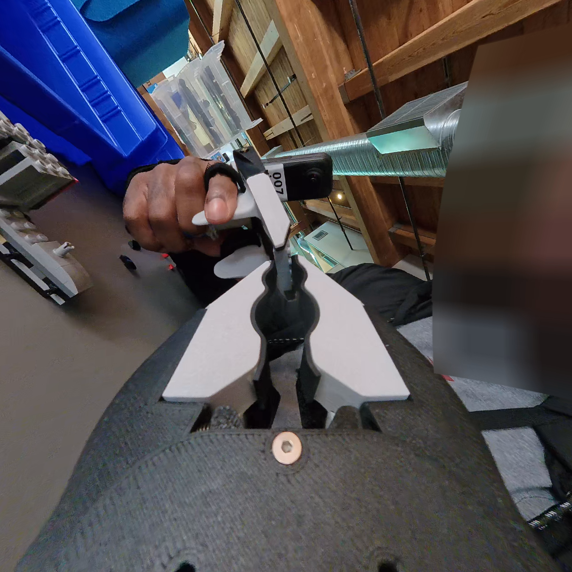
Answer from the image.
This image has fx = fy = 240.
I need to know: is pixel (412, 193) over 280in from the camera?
no

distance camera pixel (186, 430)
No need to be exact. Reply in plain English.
In this image, the depth of pixel (186, 430) is roughly 6cm.

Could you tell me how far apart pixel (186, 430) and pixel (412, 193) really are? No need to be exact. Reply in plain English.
The distance separating pixel (186, 430) and pixel (412, 193) is roughly 441cm.

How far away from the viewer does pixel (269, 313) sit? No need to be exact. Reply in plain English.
Pixel (269, 313) is at a depth of 40cm.

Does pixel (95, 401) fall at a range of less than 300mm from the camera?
yes

